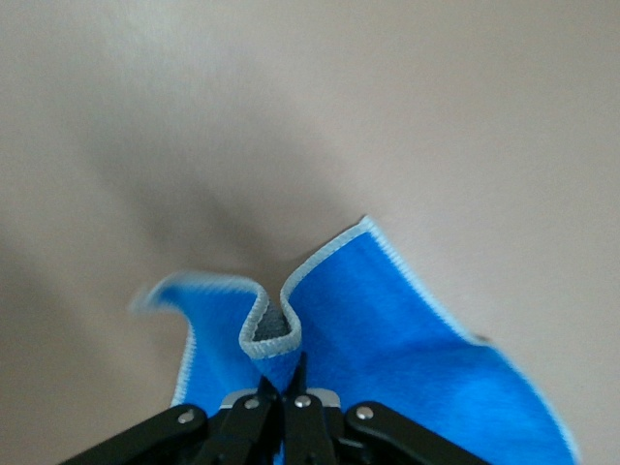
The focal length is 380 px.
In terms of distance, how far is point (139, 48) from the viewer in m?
0.203

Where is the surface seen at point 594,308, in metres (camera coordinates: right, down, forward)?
(0.151, 0.040, 0.199)

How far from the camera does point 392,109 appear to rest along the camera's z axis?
20.1 cm

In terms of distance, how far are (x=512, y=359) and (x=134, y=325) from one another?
0.205 m

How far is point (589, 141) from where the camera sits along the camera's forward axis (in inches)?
7.85

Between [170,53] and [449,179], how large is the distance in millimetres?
166

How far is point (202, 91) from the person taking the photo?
20.2 cm

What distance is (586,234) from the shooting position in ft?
0.655

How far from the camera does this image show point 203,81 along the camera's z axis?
0.202 m

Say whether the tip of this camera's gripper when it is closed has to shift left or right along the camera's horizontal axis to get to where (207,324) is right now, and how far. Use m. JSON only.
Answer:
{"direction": "left", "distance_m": 0.042}

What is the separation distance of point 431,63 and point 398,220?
8.7 centimetres

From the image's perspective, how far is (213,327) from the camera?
0.614 ft

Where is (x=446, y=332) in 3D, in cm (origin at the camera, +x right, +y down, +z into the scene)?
(7.1, 5.2, 19.7)

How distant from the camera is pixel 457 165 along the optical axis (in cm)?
20.0

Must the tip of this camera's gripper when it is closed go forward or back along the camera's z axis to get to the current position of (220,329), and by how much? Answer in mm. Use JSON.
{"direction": "forward", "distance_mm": 22}

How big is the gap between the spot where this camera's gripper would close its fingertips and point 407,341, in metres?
0.069

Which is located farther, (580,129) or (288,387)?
(580,129)

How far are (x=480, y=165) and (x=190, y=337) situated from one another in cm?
18.2

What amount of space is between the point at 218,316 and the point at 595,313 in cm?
19.9

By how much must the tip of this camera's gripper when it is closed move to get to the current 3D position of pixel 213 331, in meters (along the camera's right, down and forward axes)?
(-0.038, -0.011, 0.023)

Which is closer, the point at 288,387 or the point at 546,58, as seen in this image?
the point at 288,387

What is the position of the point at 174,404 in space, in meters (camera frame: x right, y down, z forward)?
(-0.074, 0.092, 0.200)

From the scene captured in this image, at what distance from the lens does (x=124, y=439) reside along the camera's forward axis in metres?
0.099

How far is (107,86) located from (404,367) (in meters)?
0.219
